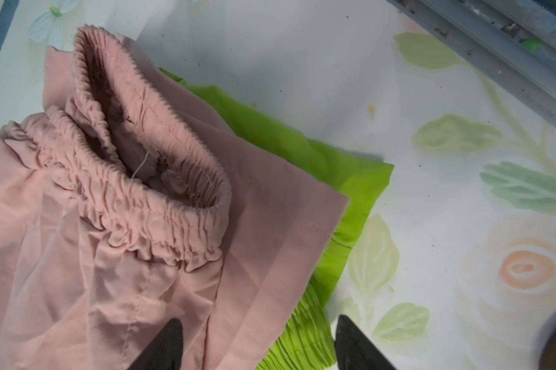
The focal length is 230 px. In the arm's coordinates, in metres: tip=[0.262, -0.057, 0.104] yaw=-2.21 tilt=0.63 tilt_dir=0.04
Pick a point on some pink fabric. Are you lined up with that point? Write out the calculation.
Pink fabric: pixel (109, 253)
Going straight down, the gripper lands at: (273, 301)
Error right in the picture ~ -0.082 m
Error up in the picture ~ 0.023 m
Picture right, in the arm's axes = (cos(yaw), sin(yaw)) = (cos(-2.21), sin(-2.21)) = (-0.597, -0.803)
Picture up, in the arm's axes = (-sin(yaw), cos(yaw)) = (0.803, -0.597)
Move = error right * picture right + error up * picture up = -0.082 * (-0.597, -0.803) + 0.023 * (0.803, -0.597) = (0.067, 0.052) m
Goal = tip + move = (0.262, -0.057) + (0.067, 0.052) = (0.329, -0.005) m
Length of the move = sqrt(0.067**2 + 0.052**2) = 0.085 m
Lined up (within 0.02 m)? 0.085 >= 0.02, so no
